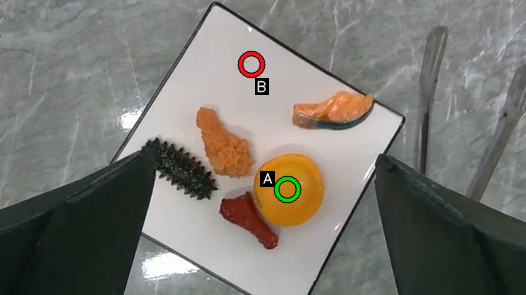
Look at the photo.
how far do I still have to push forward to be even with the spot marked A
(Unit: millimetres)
84 millimetres

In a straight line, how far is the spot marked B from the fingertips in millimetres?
227 millimetres

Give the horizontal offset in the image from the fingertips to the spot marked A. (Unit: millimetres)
12 millimetres right

